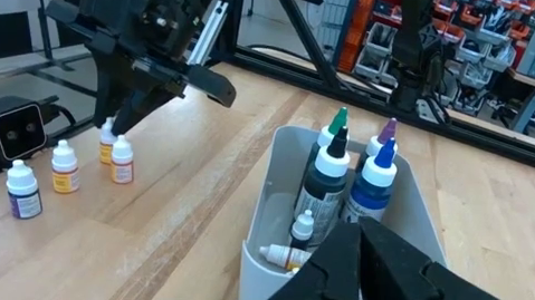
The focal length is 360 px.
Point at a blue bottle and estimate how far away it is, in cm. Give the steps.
Location: (371, 192)
Endpoints: (360, 176), (391, 189)
Apparent span = √((391 − 360)² + (189 − 176)²) = 34 px
Real span ≈ 2.8 cm
Depth = focal length × real span ÷ apparent span = 360 × 2.8 ÷ 34 = 29.6 cm
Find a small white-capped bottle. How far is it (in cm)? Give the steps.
Location: (123, 164)
Endpoints: (122, 135), (122, 183)
Apparent span = 183 − 135 = 48 px
Real span ≈ 4.6 cm
Depth = focal length × real span ÷ apparent span = 360 × 4.6 ÷ 48 = 34.5 cm
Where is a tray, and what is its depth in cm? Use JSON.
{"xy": [405, 218], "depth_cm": 32.4}
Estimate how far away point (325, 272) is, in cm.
6.9
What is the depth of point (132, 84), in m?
0.337
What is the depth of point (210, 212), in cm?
34.2
